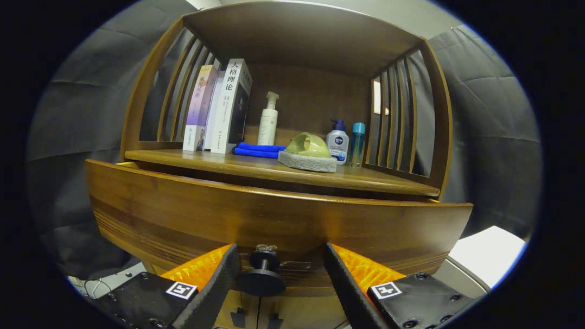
Query: The small pump bottle at pixel [337, 143] is how far from the camera?
Options: 25 centimetres | 13 centimetres | 47 centimetres
Result: 47 centimetres
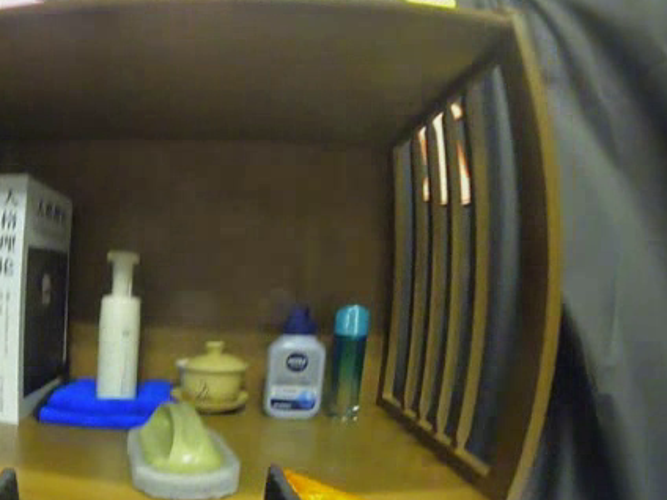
Query: The white pump bottle at pixel [118, 324] is how far from the camera?
Options: 50 centimetres | 10 centimetres | 23 centimetres | 110 centimetres
Result: 50 centimetres
